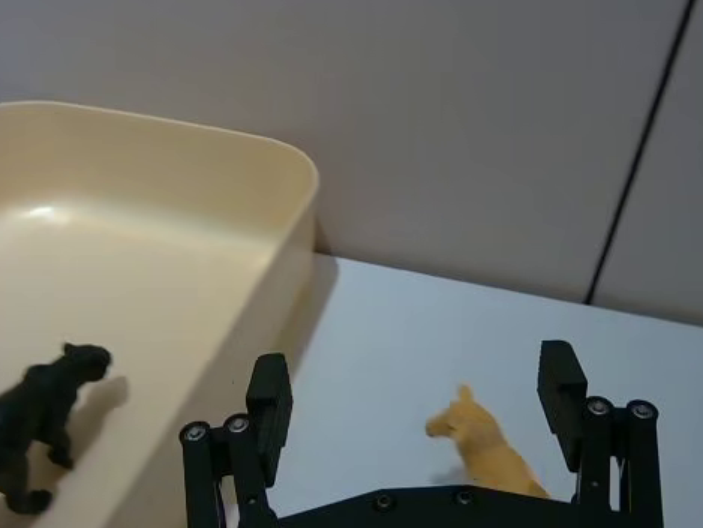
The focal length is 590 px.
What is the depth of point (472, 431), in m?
0.23
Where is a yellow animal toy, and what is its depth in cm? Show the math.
Location: (487, 450)
Opposite edges: (464, 473), (507, 439)
Size in pixels = √((507 − 464)² + (473 − 439)²) = 55 px
Real size ≈ 2.3 cm
Distance from the camera = focal length × real size / size in pixels = 590 × 2.3 / 55 = 24.7 cm
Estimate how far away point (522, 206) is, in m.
0.34
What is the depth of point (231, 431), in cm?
14.4
